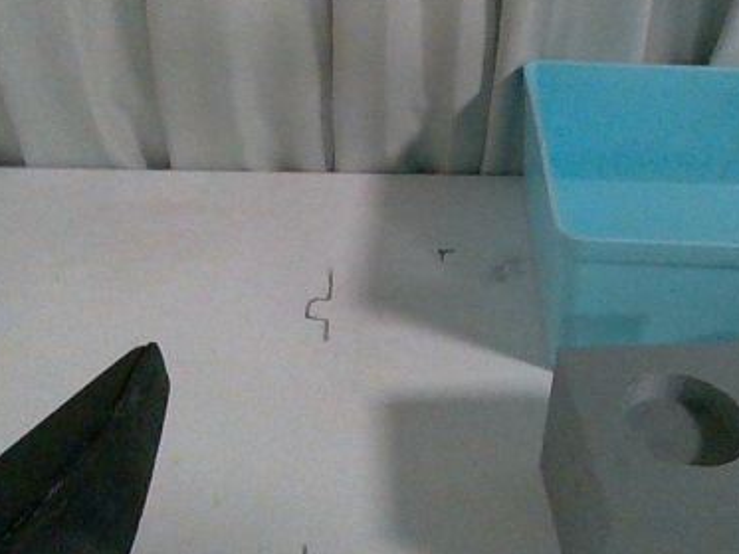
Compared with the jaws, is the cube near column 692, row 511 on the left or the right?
right

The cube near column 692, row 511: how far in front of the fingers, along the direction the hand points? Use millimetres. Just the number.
113

